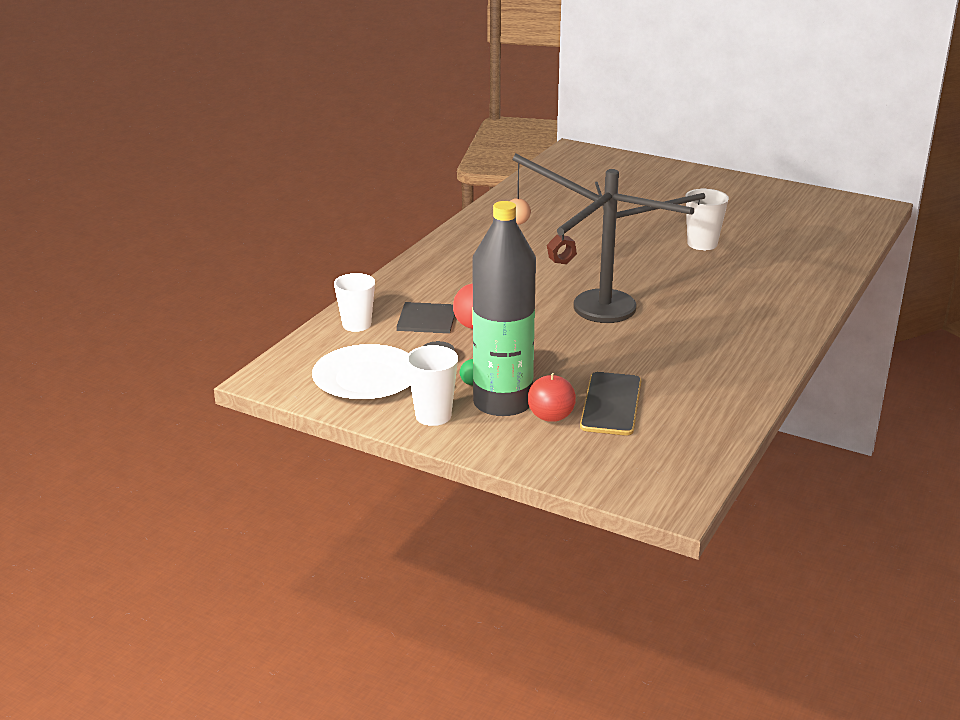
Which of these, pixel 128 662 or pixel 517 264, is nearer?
pixel 517 264

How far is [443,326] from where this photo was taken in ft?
6.723

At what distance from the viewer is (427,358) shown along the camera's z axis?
181.8 cm

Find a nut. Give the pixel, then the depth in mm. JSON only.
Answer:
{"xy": [567, 253], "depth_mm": 1928}

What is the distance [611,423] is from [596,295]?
384mm

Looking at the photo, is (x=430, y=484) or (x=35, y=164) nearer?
(x=430, y=484)

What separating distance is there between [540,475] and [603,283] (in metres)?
0.486

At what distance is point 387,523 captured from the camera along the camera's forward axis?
8.495ft

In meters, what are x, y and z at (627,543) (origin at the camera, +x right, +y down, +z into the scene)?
(0.295, 0.367, 2.533)

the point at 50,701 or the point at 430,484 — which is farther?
the point at 430,484

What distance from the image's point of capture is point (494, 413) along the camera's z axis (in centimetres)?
183.1

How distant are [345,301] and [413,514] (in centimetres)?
73.1

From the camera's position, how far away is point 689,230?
213.3 centimetres

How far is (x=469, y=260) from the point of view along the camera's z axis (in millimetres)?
2277

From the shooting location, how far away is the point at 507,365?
178.8cm

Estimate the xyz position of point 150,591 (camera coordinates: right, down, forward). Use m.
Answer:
(-0.627, 0.441, 2.408)

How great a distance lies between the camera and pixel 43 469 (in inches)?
108.47

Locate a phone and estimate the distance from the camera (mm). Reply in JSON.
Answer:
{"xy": [611, 403], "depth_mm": 1845}

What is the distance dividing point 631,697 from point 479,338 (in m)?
0.767
